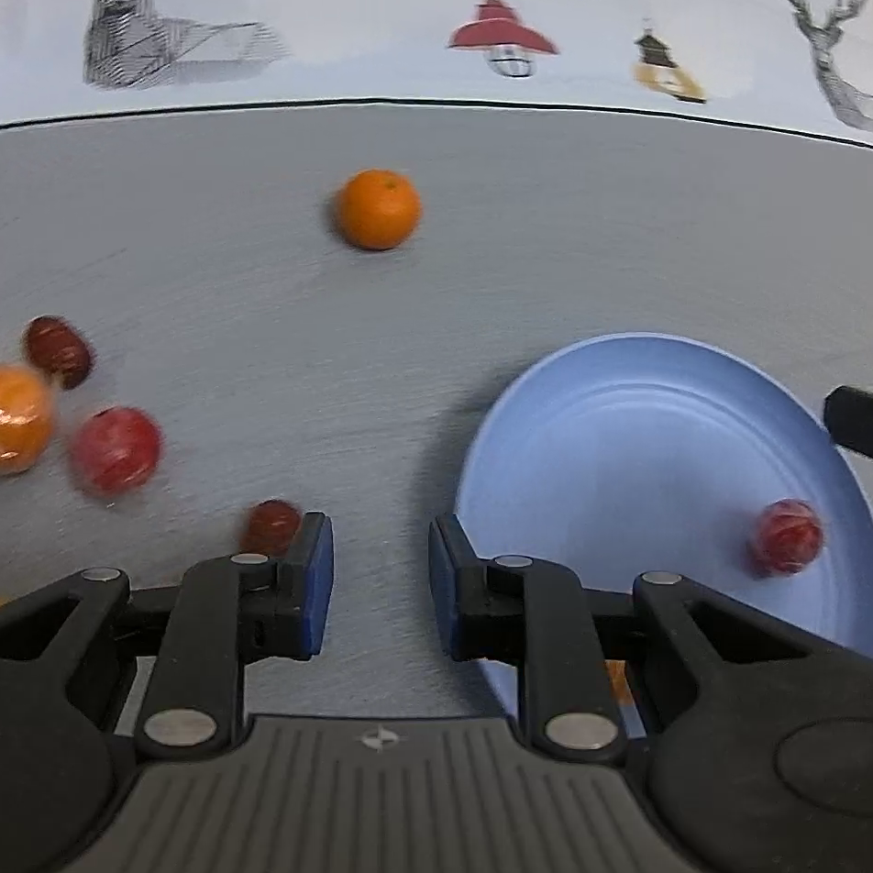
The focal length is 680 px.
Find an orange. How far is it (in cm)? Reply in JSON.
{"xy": [377, 208], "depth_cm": 30.7}
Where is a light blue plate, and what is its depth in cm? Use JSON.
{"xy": [626, 457], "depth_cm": 26.9}
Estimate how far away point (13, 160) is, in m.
0.315
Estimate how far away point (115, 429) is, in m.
0.220
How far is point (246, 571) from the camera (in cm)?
10.5
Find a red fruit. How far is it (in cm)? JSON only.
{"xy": [790, 531], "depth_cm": 23.3}
